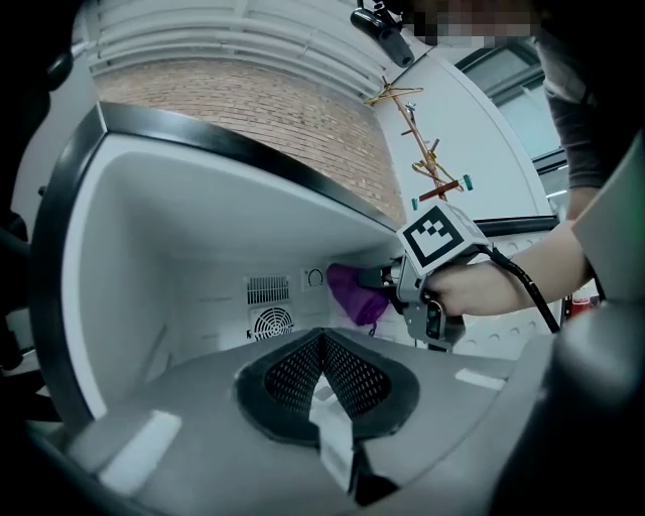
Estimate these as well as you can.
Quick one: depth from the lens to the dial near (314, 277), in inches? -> About 14.9 inches
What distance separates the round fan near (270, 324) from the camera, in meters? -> About 0.269 meters
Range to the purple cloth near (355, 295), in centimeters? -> About 26.7 centimeters
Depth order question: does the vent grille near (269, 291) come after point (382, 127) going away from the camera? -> No
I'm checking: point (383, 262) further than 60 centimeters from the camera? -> No
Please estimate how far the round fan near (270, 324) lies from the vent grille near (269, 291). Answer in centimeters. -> About 6.3 centimeters
